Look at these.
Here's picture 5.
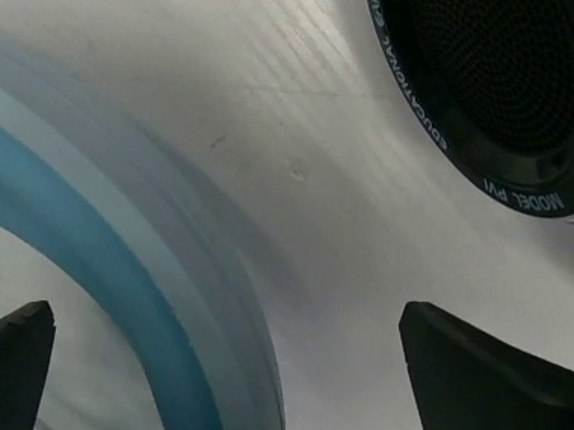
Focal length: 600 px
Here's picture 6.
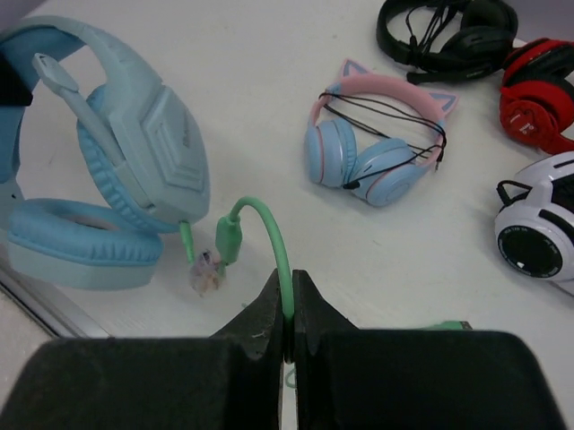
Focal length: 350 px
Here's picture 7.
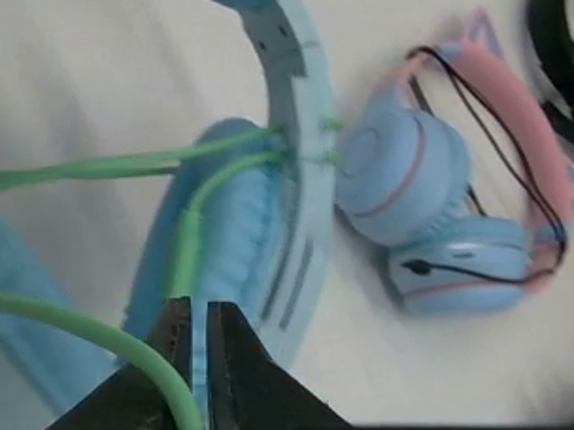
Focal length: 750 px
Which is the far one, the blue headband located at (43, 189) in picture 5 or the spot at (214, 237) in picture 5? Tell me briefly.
The spot at (214, 237) in picture 5, it's more distant.
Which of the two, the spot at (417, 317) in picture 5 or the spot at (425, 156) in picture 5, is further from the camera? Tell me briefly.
The spot at (425, 156) in picture 5.
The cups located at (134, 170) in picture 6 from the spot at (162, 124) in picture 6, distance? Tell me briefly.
Roughly 1.5 inches.
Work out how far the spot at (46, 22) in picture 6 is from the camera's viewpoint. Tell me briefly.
Maybe 9.8 inches.
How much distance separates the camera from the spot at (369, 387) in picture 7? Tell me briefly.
Roughly 18.3 inches from the viewpoint.
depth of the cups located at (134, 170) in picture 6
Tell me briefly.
Roughly 8.7 inches.
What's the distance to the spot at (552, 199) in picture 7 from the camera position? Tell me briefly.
Roughly 21.8 inches.
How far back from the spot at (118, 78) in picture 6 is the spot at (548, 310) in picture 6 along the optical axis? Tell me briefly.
6.5 inches behind.
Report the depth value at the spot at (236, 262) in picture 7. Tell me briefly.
I'd say 9.0 inches.
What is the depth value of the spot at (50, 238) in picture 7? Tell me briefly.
14.7 inches from the camera.
